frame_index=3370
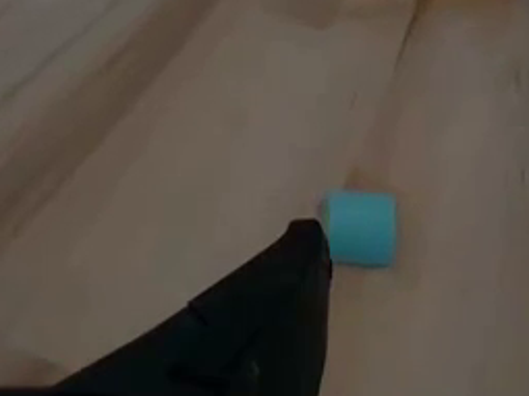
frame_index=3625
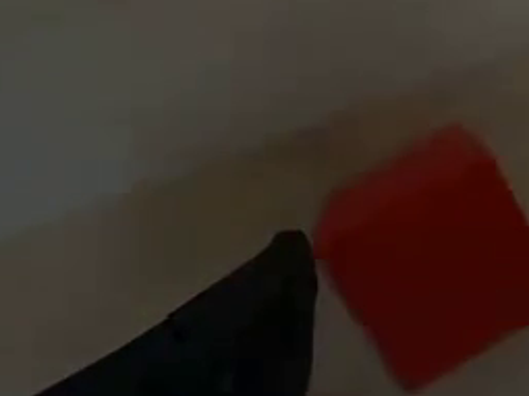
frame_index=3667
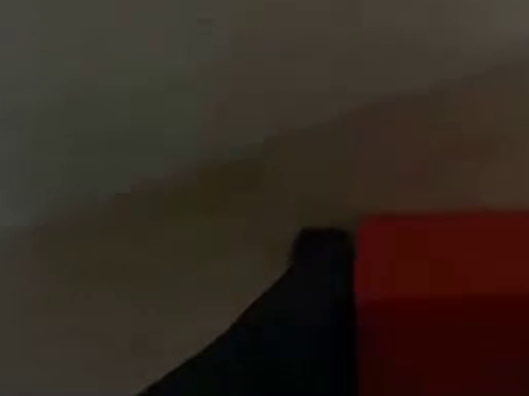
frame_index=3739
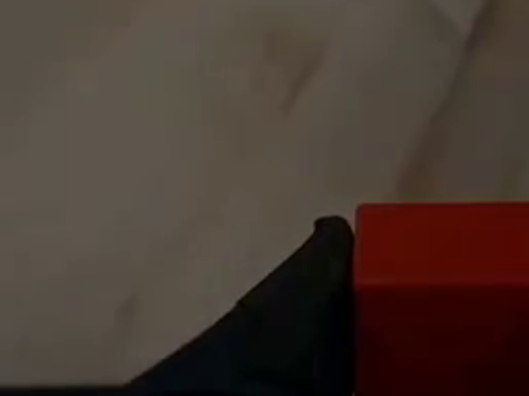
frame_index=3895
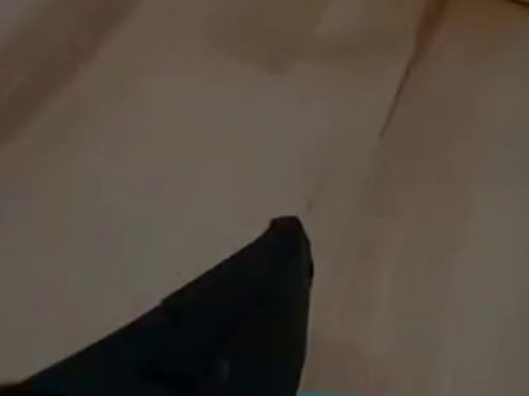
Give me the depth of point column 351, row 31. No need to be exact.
311 mm.
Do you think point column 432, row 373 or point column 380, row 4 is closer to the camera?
Point column 432, row 373.
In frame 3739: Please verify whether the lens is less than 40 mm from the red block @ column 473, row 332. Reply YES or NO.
NO.
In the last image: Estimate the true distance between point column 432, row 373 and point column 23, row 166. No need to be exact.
143 mm.
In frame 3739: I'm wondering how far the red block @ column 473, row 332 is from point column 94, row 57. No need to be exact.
129 mm.
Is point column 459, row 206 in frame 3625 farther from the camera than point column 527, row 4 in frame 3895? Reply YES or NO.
NO.
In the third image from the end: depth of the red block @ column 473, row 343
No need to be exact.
77 mm.
